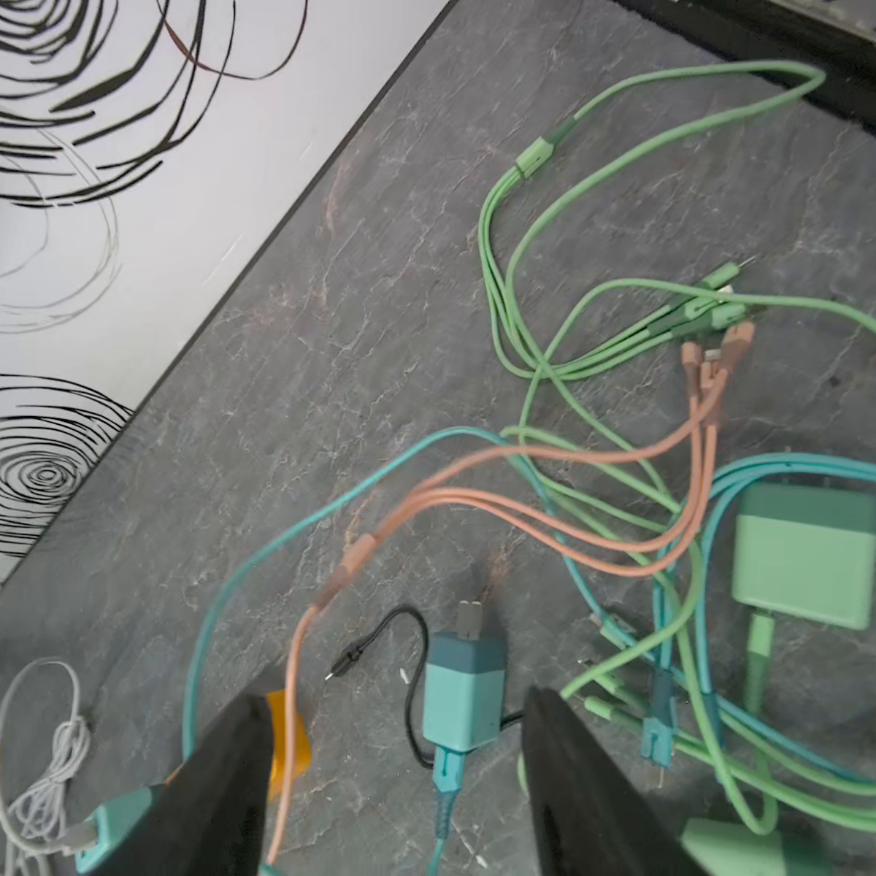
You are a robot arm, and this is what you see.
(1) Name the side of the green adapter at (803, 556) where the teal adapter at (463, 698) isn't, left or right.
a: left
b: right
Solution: b: right
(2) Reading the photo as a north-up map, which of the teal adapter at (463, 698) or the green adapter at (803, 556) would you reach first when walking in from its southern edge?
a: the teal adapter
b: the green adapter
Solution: a: the teal adapter
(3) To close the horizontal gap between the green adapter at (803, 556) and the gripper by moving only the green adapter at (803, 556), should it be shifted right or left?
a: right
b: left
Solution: b: left
